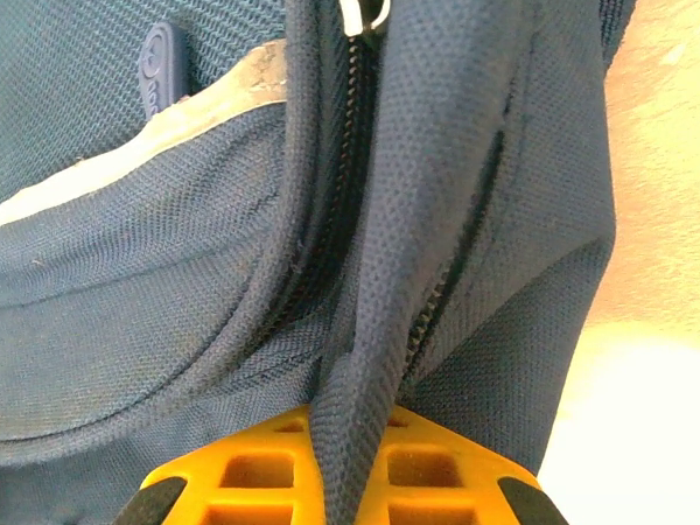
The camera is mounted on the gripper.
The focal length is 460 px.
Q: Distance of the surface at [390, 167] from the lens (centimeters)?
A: ~5.7 cm
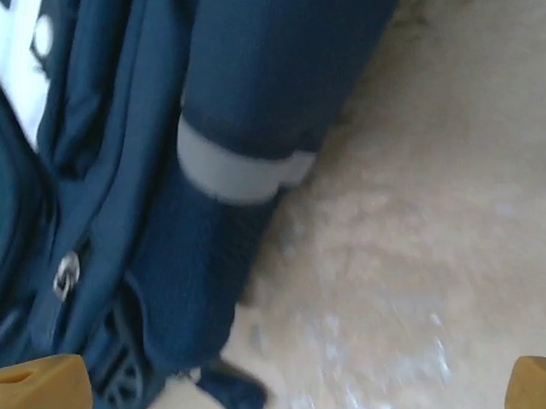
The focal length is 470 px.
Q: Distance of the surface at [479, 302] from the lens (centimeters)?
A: ~12.3 cm
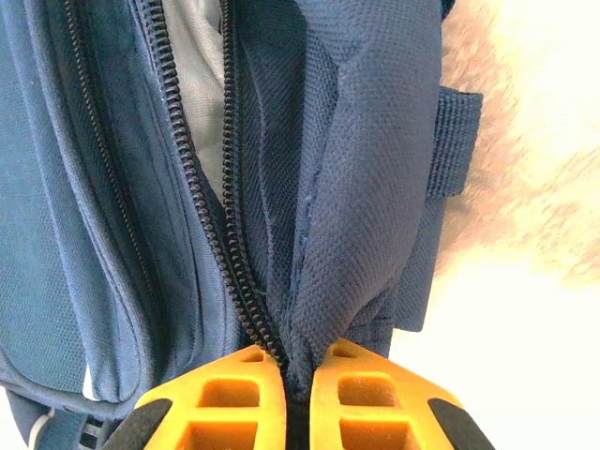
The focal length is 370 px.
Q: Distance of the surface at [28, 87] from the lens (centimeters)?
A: ~12.6 cm
